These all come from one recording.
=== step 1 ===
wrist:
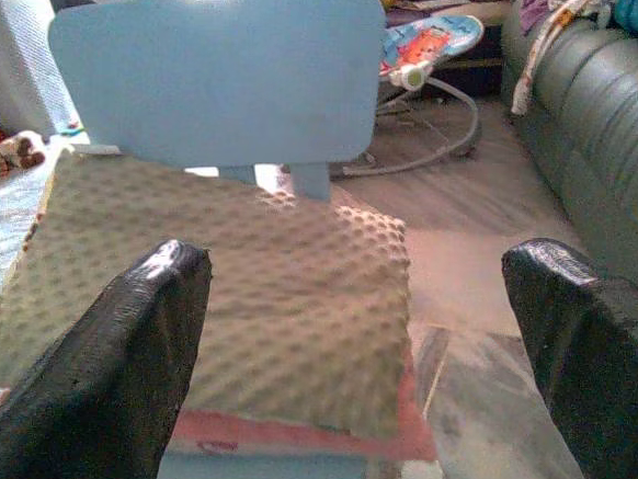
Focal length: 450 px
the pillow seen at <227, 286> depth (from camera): 43.5 cm.
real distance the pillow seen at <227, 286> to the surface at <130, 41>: 29.2 cm.
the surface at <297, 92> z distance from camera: 49.9 cm.
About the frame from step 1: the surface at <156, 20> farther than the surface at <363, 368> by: 10.4 cm.
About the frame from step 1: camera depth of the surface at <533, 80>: 110.9 cm.
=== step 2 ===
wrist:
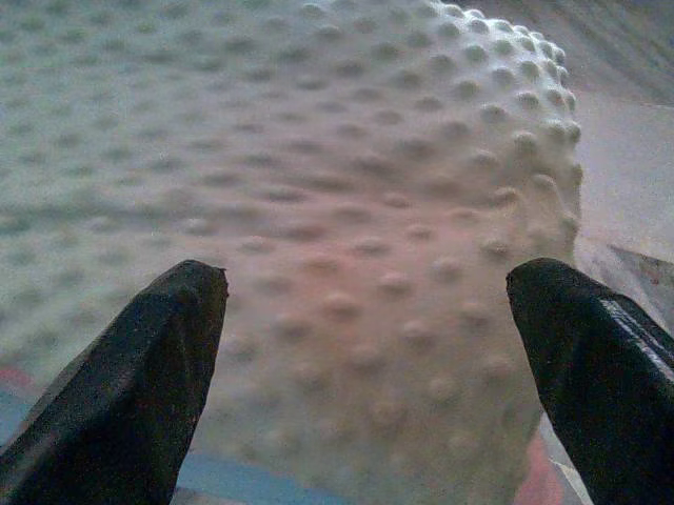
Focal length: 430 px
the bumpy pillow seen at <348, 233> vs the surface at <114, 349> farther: The bumpy pillow seen at <348, 233>.
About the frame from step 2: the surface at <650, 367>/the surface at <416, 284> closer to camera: The surface at <650, 367>.
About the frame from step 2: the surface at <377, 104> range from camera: 16.8 cm.
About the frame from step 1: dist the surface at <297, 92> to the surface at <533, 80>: 86.5 cm.
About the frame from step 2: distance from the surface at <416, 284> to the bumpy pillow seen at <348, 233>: 2.9 cm.
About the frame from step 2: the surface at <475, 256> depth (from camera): 13.9 cm.
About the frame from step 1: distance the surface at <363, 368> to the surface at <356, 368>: 0.5 cm.
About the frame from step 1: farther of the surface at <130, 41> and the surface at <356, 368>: The surface at <130, 41>.
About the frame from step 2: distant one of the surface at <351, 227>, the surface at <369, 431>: The surface at <351, 227>.
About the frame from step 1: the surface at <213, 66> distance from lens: 49.2 cm.
